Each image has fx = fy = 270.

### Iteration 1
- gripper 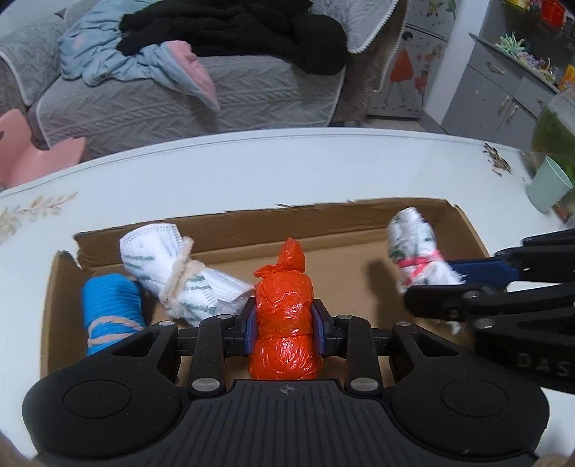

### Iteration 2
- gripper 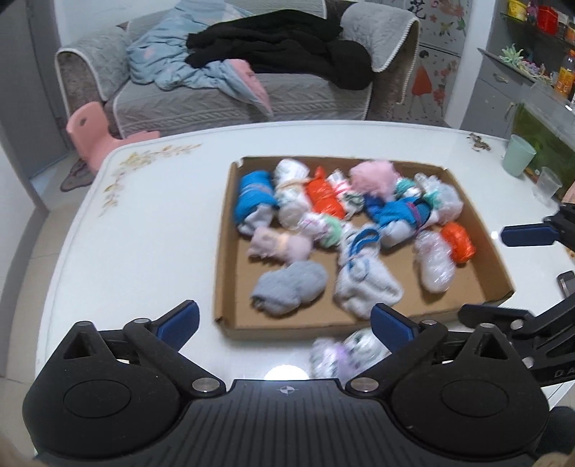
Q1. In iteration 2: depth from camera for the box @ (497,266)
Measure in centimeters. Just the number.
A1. 23.9

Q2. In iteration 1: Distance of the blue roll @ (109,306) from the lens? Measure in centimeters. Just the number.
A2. 12.7

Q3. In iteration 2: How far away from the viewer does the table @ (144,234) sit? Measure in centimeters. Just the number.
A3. 31.8

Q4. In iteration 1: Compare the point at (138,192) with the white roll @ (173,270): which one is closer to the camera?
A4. white roll @ (173,270)

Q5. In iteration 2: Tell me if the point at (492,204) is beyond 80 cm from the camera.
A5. No

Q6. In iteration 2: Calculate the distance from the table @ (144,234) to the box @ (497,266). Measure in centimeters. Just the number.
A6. 44.3

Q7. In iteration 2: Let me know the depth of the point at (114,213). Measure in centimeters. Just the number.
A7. 34.2

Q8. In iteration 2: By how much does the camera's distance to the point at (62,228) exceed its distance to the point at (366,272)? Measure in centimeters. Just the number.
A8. 72.9

